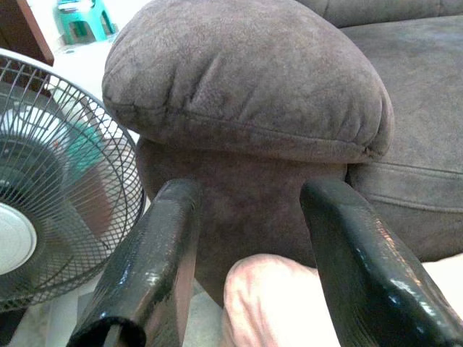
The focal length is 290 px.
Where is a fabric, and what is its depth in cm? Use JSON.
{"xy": [256, 77], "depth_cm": 20.6}
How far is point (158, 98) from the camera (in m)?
0.207
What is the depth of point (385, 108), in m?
0.240
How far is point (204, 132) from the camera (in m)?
0.223
